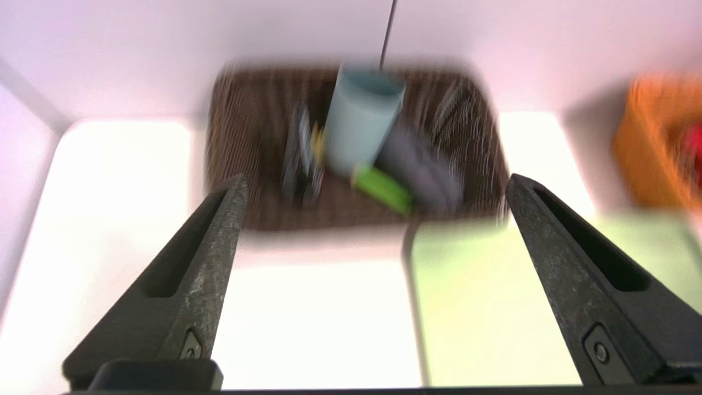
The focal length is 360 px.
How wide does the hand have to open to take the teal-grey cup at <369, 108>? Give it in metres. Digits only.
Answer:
0.071
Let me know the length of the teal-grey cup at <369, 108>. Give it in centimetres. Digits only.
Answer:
12.8
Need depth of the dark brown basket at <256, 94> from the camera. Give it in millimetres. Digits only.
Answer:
404
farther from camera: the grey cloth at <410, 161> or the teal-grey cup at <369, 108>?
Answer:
grey cloth
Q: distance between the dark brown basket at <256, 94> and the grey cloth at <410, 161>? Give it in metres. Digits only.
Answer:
0.195
